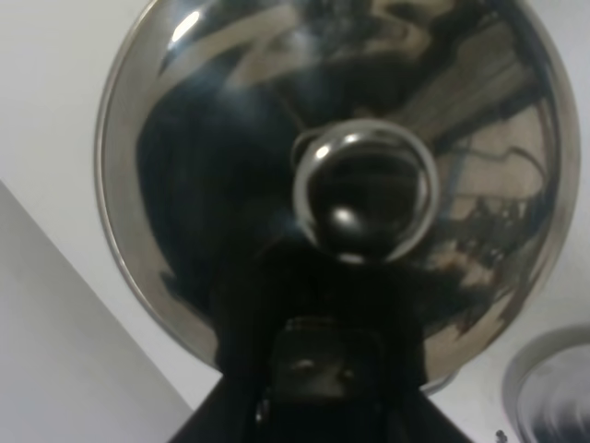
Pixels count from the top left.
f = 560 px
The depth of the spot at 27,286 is 16.0 in.
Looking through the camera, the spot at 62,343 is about 16.1 in away.
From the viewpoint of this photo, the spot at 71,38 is 11.7 in away.
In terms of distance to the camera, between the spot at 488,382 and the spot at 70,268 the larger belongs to the spot at 70,268.
